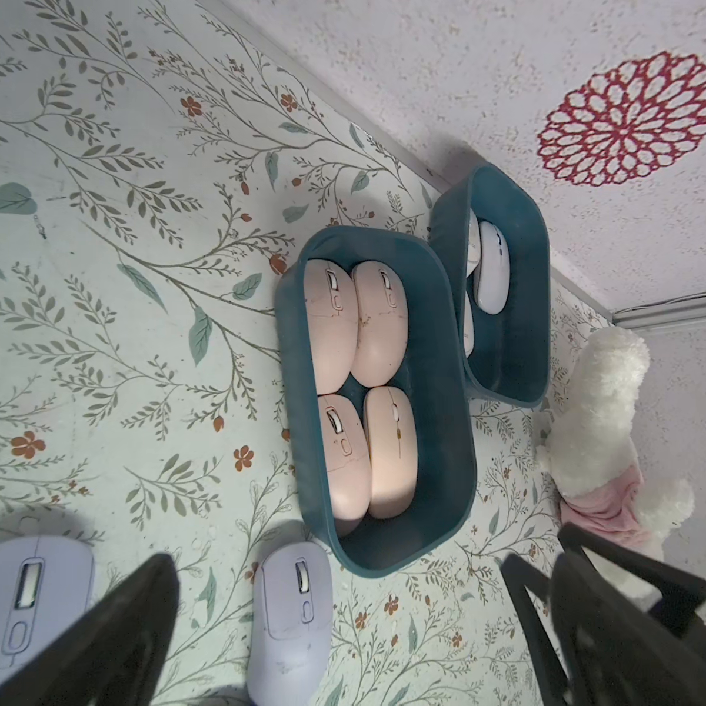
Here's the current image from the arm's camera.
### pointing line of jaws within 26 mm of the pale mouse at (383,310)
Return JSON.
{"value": false}

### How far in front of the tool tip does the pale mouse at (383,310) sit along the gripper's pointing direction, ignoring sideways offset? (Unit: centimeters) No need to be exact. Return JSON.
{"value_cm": 28}

